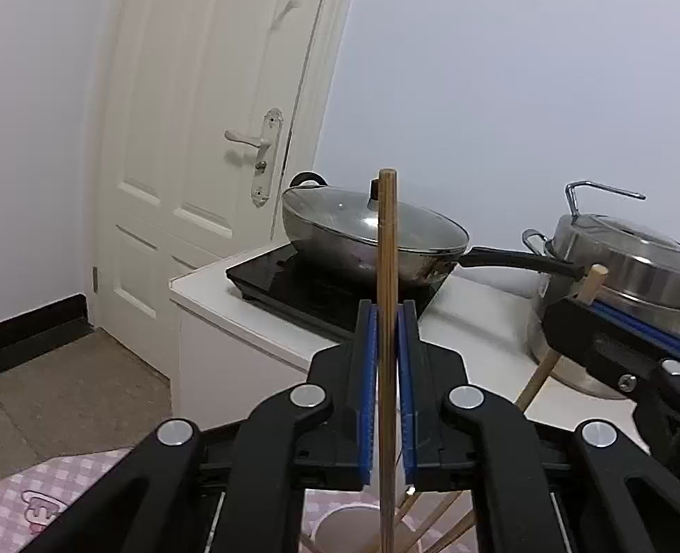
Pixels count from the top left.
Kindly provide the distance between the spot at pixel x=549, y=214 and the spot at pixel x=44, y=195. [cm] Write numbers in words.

one hundred sixty-two centimetres

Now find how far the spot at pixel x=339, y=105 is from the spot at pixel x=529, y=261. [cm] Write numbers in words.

sixty-two centimetres

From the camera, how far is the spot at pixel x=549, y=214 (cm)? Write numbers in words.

eighty-one centimetres

